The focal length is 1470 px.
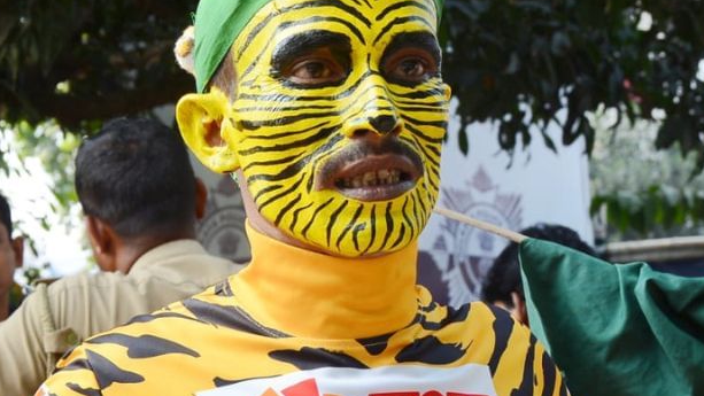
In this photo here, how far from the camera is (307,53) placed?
1808 millimetres

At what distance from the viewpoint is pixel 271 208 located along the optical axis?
183 cm

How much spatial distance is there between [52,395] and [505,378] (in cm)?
58

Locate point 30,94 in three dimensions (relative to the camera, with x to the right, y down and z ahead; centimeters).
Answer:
(-131, -42, 604)

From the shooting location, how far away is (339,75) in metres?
1.83

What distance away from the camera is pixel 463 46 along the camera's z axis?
5.76m

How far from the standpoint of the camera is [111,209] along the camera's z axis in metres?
3.23

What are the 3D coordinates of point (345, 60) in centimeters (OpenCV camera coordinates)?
(-1, -17, 183)

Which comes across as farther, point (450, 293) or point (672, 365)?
point (450, 293)

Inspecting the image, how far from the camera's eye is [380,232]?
1.80m

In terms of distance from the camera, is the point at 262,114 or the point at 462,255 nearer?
the point at 262,114

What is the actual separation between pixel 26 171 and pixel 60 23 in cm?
425

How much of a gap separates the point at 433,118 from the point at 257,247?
0.28 m

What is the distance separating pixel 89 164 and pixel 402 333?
1.55m

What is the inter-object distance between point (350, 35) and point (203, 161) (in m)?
0.30

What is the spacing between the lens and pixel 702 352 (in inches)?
89.8

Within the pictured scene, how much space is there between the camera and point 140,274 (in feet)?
10.1

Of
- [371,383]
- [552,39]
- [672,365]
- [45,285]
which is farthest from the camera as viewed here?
[552,39]

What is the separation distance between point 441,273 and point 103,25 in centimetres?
180

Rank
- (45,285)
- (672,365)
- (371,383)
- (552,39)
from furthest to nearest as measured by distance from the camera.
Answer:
(552,39), (45,285), (672,365), (371,383)

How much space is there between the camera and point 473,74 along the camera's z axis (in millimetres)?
5711

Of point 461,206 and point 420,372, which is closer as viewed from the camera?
point 420,372

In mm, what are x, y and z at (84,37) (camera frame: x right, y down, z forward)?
(-1131, -680, 6242)
